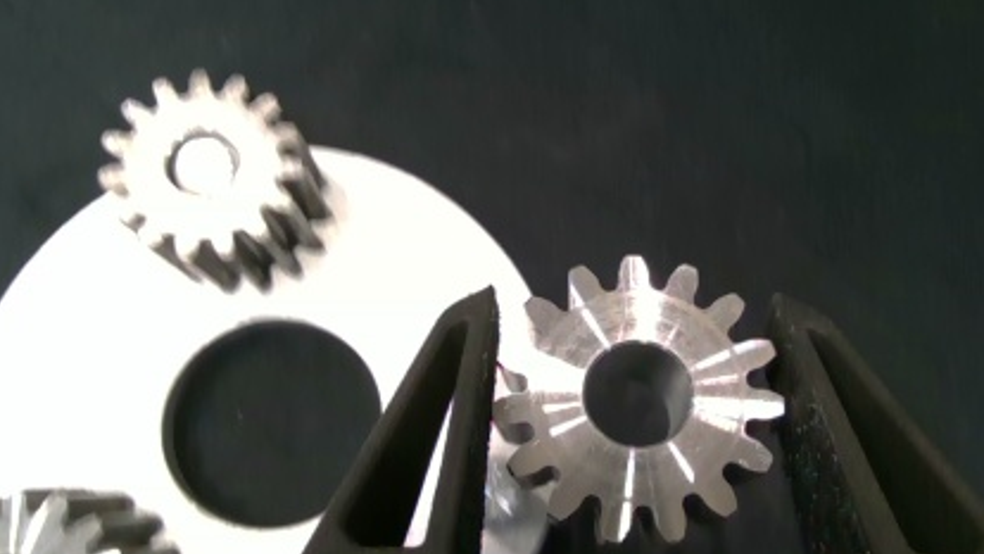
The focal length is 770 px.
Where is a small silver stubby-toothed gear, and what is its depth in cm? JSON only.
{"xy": [631, 341], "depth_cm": 11.1}
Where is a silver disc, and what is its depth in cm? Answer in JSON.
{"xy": [103, 322], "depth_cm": 18.1}
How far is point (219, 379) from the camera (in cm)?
18.7
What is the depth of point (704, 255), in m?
0.21
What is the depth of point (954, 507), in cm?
8.3
